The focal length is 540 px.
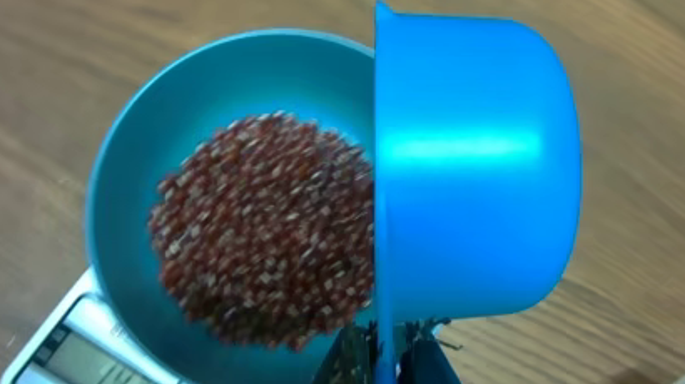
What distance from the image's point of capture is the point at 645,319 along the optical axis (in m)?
0.369

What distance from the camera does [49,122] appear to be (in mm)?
332

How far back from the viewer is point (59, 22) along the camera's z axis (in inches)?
13.64

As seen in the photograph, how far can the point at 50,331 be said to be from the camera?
0.960ft

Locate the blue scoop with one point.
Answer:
[473,169]

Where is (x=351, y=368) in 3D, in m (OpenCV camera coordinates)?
(0.001, 0.024, 0.075)

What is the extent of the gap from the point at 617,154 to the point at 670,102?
7.7 centimetres

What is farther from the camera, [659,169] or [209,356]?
[659,169]

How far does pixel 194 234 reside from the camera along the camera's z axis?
27.4 centimetres

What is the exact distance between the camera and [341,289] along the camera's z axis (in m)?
0.286

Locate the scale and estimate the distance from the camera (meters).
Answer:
[81, 368], 0.293 meters

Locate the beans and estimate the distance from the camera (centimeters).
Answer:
(264, 227), 28.0 centimeters

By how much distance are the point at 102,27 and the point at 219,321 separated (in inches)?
8.18

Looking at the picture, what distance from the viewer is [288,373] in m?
0.252

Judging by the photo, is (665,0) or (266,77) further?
(665,0)

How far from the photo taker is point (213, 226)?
27.7 cm

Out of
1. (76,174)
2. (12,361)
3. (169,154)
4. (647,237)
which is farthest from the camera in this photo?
(647,237)

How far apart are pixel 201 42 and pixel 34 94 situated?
100 millimetres

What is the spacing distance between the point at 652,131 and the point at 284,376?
0.340 meters

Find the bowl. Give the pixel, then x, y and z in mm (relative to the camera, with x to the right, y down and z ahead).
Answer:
[124, 177], at (-96, -7, 251)

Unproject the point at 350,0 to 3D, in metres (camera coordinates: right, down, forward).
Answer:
(0.006, -0.138, 0.385)
